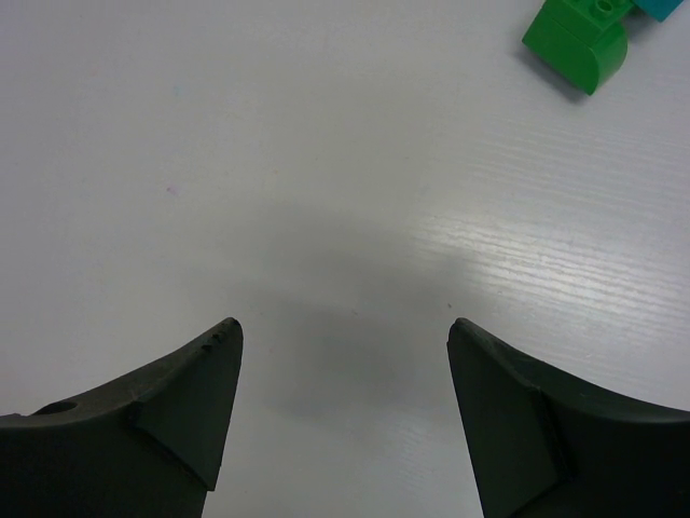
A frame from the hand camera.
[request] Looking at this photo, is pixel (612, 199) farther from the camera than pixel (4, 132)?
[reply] No.
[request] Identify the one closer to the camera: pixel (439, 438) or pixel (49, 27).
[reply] Pixel (439, 438).
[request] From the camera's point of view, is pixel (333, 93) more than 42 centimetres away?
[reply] No.
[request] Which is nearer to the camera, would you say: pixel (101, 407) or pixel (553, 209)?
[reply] Pixel (101, 407).
